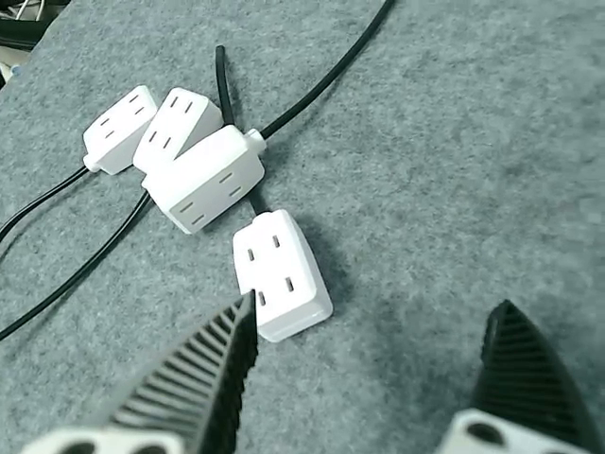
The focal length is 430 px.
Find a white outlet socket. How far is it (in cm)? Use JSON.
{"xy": [282, 274], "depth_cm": 15.4}
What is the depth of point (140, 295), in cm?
20.1
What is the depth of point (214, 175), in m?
0.182
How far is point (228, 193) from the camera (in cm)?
19.2
